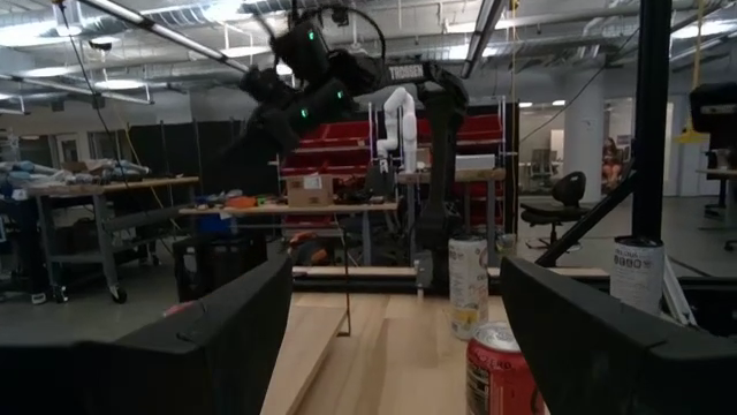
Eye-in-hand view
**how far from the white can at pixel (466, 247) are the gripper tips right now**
About 44.3 cm

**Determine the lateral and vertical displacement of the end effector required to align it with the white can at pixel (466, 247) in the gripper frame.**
12.5 cm to the right; 17.5 cm down

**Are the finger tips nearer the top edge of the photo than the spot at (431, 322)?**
Yes

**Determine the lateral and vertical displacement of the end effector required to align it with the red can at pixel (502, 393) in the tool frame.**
9.5 cm to the right; 18.3 cm down

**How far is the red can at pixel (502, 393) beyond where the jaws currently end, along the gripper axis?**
About 13.3 cm

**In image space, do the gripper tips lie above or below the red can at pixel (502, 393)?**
Above

